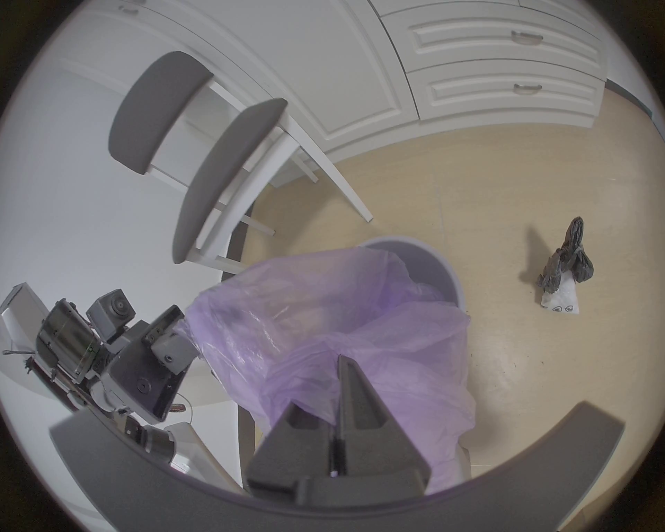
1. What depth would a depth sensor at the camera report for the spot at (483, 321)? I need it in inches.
13.4in
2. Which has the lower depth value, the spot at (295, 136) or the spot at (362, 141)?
The spot at (295, 136)
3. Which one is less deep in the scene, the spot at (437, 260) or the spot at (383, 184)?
The spot at (437, 260)
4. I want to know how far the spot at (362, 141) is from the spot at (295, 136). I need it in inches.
18.0in
